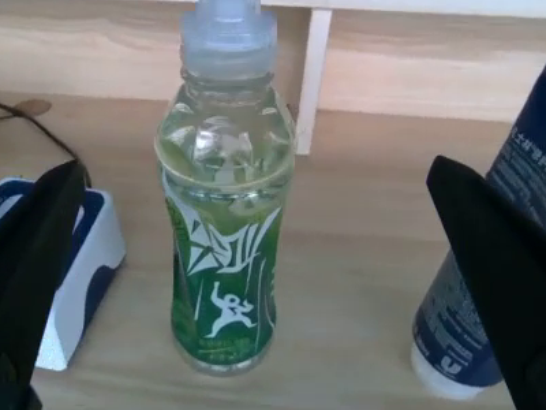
Say how far the drink bottle at (227, 304) is from the point at (314, 144). Round it.
Answer:
Around 31 cm, point to point.
Say how far the point at (88, 112) is from the point at (422, 287). Round it.
Answer:
Around 44 cm, point to point.
Say how far the point at (2, 111) is from the point at (322, 306). Round it.
Answer:
Around 48 cm, point to point.
Say how far the point at (88, 52) is from the point at (311, 397). Round it.
Answer:
Around 48 cm, point to point.
Which sits in front relative to the camera, the point at (88, 112) or the drink bottle at (227, 304)?
Answer:
The drink bottle at (227, 304) sits closer.
nearer the camera? the point at (2, 111) or the point at (311, 397)
Answer:
The point at (311, 397), by the look of it.
